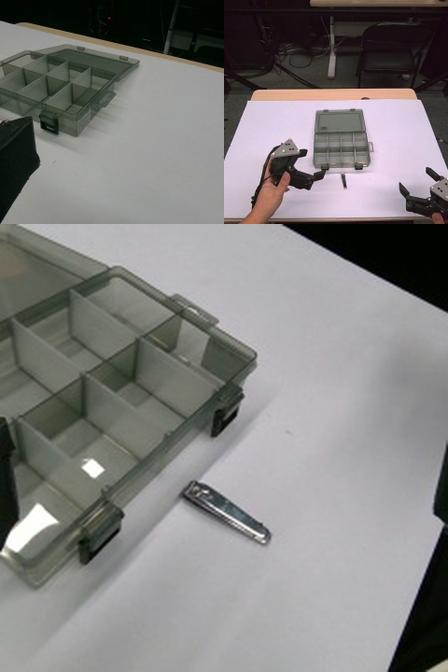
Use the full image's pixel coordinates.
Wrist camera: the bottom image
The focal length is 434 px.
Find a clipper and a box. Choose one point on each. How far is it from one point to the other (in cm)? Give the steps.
Clipper: pixel (228, 513), depth ≈ 25.4 cm
Box: pixel (56, 394), depth ≈ 23.8 cm
Difference across the image ≈ 11.7 cm
Depth difference = 25.4 - 23.8 = 1.6 cm
Total distance = √(difference across the image² + depth difference²) = √(11.7² + 1.6²) = 11.8 cm
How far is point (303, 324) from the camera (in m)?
0.400
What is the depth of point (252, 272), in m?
0.437
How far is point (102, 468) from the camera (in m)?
0.263
